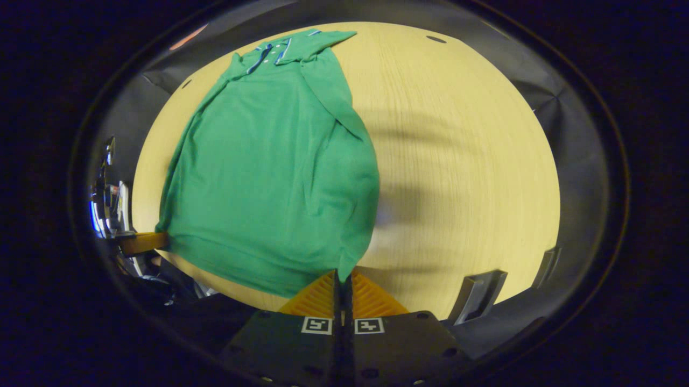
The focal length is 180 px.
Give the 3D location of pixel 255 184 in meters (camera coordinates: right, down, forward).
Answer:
(-0.087, -0.015, 0.150)

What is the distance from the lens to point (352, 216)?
0.14 metres

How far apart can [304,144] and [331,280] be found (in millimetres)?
133

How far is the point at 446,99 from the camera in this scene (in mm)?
149

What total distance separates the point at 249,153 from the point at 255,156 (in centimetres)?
1.0

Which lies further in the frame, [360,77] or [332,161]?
[360,77]

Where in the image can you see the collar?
(272,51)

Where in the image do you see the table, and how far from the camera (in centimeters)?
(463, 161), 13.7 centimeters

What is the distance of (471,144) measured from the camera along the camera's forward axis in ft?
0.46

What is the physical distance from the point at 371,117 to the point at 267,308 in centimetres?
26.2

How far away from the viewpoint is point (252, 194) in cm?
14.9

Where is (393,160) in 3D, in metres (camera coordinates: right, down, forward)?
(0.042, -0.038, 0.145)

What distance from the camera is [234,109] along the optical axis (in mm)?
167

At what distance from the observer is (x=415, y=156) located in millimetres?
143

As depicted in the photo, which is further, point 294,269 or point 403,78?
point 403,78

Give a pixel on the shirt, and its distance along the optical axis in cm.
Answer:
(274, 161), 15.1 cm

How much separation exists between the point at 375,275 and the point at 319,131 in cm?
15.5

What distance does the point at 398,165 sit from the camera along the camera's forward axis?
14.4 cm

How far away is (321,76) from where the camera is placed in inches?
6.36
